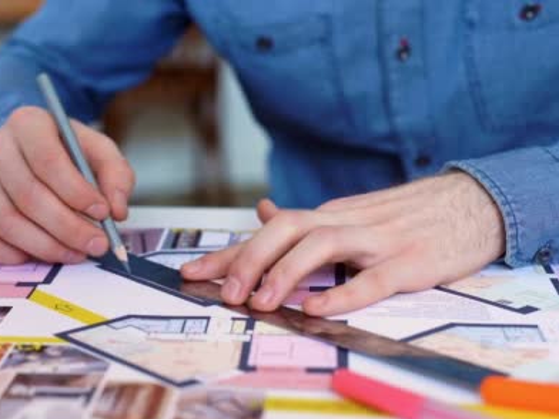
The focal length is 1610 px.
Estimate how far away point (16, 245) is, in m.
0.91
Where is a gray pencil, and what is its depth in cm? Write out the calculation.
Pixel: (80, 161)
Edges: (42, 73), (130, 272)
Apparent size = sqrt((130 - 42)**2 + (272 - 73)**2) = 218 px
True size ~ 12.5 cm
Depth = focal length * true size / apparent size = 1610 * 12.5 / 218 = 92.3 cm
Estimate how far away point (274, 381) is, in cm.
72.8
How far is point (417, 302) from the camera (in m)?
0.83
